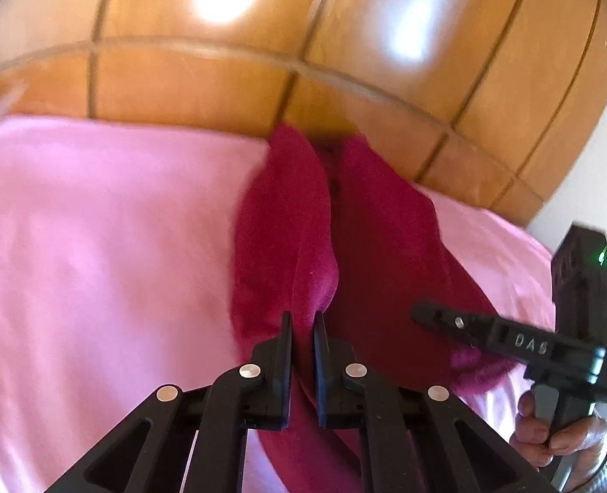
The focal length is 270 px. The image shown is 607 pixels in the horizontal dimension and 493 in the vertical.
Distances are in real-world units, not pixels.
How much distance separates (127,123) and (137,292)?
1.361 ft

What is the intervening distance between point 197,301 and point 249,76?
1.321 feet

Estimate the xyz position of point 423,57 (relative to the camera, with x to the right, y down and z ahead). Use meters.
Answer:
(0.240, -0.379, 0.391)

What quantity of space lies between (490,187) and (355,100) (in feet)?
1.87

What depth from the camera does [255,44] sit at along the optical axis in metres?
0.36

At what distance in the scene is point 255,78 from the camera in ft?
1.34

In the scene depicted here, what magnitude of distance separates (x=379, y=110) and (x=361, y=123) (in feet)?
0.16

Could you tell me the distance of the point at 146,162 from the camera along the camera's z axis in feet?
1.08

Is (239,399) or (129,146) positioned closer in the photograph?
(239,399)

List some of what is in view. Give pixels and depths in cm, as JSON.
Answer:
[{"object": "pink bedspread", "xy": [86, 242], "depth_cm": 21.0}, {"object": "wooden headboard", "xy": [199, 95], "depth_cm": 41.4}]

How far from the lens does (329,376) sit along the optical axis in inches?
3.29

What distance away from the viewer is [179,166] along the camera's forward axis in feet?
1.14

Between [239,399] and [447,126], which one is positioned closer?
[239,399]

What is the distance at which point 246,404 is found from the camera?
7.1cm

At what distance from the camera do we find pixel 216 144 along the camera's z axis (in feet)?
1.40

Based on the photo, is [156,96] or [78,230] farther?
[156,96]

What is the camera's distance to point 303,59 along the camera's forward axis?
39.1 cm

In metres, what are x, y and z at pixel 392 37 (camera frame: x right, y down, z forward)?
(0.168, -0.395, 0.364)
